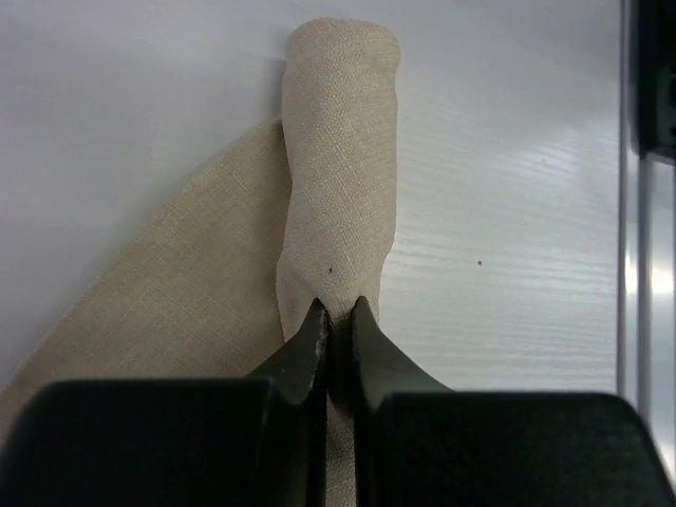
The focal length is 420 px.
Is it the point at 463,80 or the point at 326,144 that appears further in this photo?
the point at 463,80

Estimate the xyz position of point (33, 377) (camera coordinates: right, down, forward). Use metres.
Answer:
(-0.106, 0.042, 0.139)

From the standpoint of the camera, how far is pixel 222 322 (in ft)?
0.530

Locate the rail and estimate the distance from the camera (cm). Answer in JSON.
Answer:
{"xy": [644, 317], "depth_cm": 23.2}

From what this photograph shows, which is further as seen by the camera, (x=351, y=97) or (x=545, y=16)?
(x=545, y=16)

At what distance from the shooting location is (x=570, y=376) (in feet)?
0.700

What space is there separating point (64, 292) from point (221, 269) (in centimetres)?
5.5

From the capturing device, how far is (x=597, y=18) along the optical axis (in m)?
0.247

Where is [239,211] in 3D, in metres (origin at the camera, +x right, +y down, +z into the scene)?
(-0.042, -0.018, 0.168)

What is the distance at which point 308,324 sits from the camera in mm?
117

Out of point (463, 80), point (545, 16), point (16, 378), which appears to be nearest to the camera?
point (16, 378)

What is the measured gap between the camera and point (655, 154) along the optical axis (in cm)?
24.8

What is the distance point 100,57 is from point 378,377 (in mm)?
161

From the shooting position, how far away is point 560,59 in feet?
0.767

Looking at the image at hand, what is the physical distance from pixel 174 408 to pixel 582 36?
0.295m

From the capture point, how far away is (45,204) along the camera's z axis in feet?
0.483

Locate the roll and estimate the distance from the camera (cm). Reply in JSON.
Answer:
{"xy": [343, 158], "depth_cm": 14.6}

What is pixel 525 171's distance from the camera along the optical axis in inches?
8.57

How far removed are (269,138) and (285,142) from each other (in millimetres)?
11
